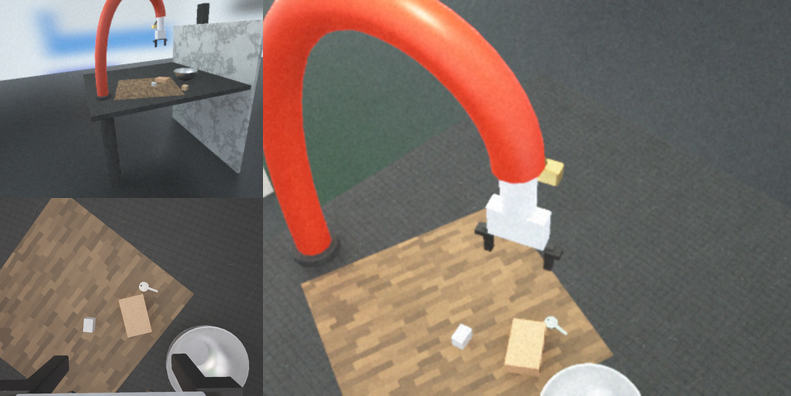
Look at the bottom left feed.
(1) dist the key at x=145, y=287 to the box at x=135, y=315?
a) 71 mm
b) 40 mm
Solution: a
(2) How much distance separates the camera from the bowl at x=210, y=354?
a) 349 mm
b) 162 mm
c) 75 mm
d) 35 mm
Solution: a
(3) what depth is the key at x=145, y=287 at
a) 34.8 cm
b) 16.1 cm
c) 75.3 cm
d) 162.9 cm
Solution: a
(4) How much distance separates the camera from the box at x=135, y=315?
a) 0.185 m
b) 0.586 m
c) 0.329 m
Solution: c
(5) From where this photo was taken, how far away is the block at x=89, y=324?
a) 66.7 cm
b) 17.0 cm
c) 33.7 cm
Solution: c
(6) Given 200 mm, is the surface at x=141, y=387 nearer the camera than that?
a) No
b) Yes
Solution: a
